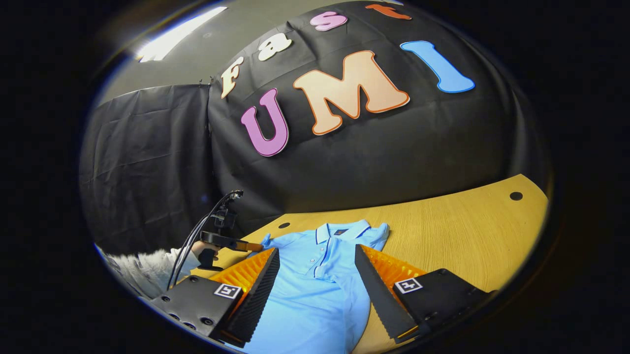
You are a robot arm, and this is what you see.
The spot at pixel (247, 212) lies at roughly 881 millimetres from the camera.
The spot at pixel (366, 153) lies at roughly 506 millimetres from the camera.
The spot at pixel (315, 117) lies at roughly 546 millimetres from the camera.
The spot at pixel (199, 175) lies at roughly 803 millimetres from the camera.
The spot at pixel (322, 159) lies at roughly 590 millimetres from the camera.
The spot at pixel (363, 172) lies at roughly 533 millimetres from the camera.
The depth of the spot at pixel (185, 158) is 726 millimetres.
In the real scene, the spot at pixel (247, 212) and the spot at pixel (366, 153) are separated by 765 millimetres, point to point.
